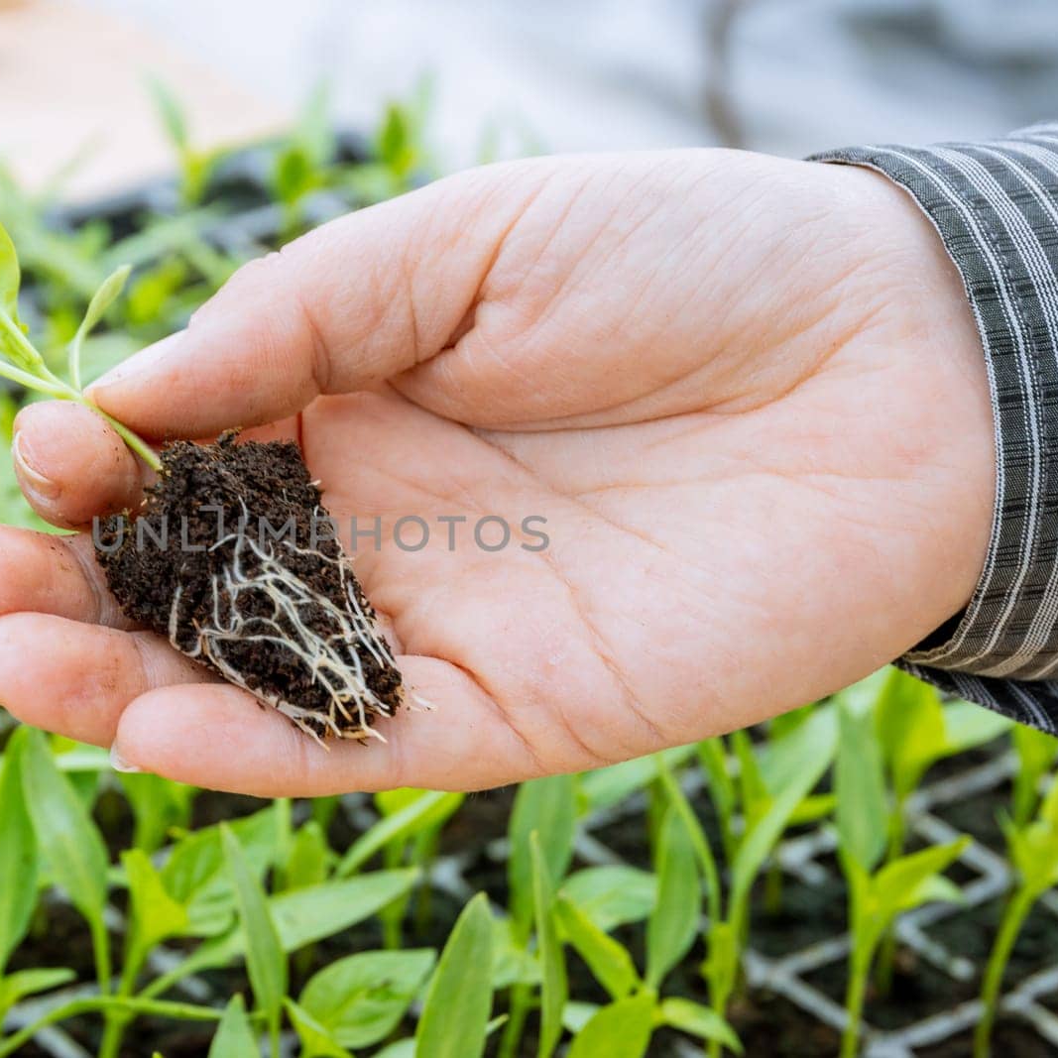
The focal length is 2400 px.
Guess how far the clump of soil is from the lens.
35 centimeters

Let me know the depth of the seedling at (192, 507).
36 centimeters

Tell me the distance from the viewpoint to the spot at pixel (608, 709).
35 centimeters

What's the camera's distance to the spot at pixel (376, 323)?
38 centimeters

How far away from the viewer does the spot at pixel (686, 338) sit?
37 centimeters

How far from the camera would you say the spot at pixel (251, 731) is?
34 centimeters

what is distance between the spot at pixel (686, 338) and the seedling at (192, 507)
8 centimeters

how far the spot at pixel (376, 323) from the spot at pixel (251, 731)
8 centimeters

